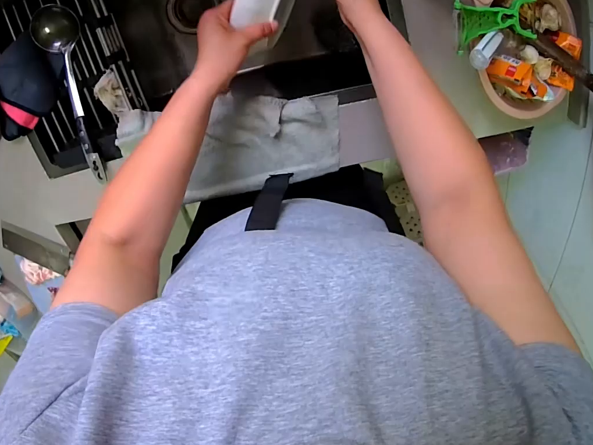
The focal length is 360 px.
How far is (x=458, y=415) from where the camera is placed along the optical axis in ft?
0.550

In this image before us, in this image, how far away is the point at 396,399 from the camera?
0.619 feet

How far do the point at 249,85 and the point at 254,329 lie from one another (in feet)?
1.837

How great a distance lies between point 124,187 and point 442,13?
51.2cm

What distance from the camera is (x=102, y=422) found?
143mm

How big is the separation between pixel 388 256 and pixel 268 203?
0.569ft

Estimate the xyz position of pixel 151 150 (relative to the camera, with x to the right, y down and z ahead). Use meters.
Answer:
(-0.153, -0.076, 0.351)

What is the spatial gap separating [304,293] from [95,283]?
176mm

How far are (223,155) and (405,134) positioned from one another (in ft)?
0.979

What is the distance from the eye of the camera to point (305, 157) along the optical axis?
561 millimetres

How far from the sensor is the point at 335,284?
24.9cm

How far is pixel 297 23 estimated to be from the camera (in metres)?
0.730

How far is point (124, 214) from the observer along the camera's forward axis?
332 mm

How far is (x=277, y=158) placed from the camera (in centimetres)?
55.8

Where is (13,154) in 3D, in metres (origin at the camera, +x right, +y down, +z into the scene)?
(-0.537, -0.120, 0.520)

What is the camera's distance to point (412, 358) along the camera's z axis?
0.200m

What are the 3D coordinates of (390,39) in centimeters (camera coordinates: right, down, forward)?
(10.8, -18.8, 33.7)

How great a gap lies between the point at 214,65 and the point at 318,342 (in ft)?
1.031
